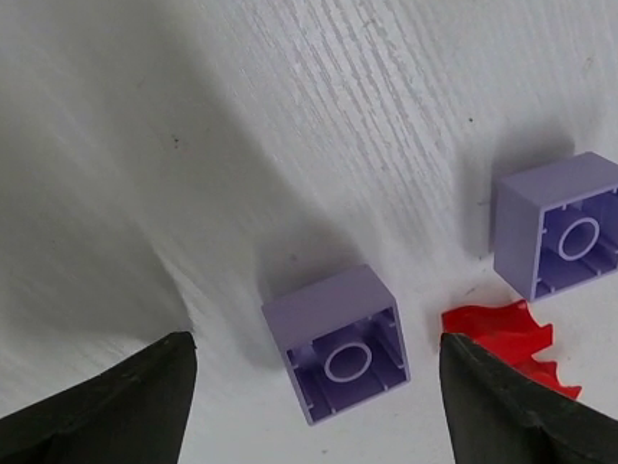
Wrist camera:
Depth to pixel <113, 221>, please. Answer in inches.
5.2 in
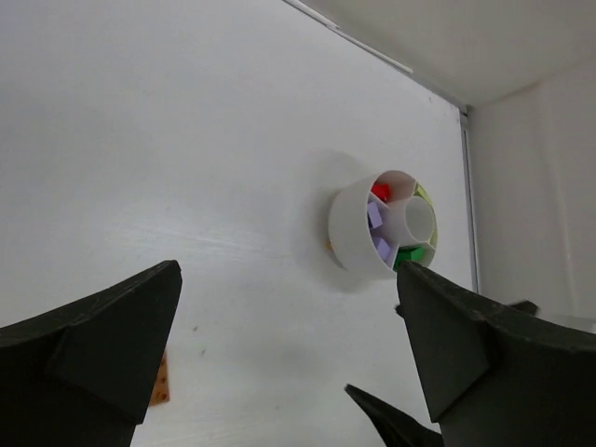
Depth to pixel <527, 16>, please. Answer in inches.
24.3 in
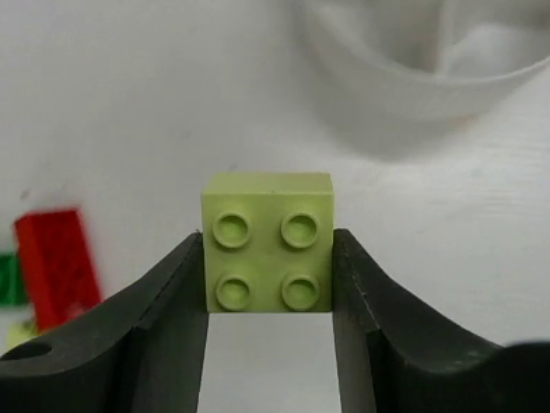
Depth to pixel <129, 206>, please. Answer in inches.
13.3 in
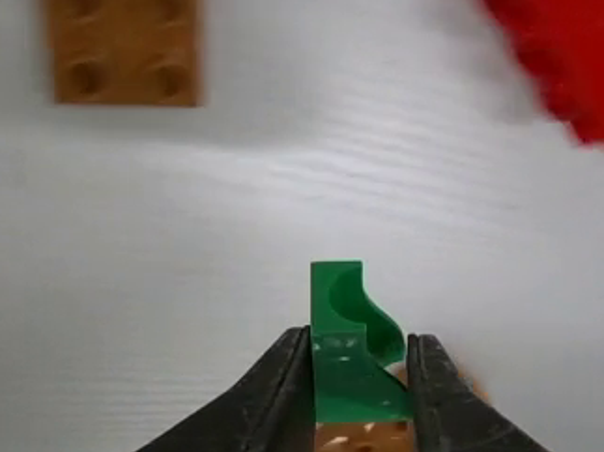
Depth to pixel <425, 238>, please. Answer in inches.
8.2 in
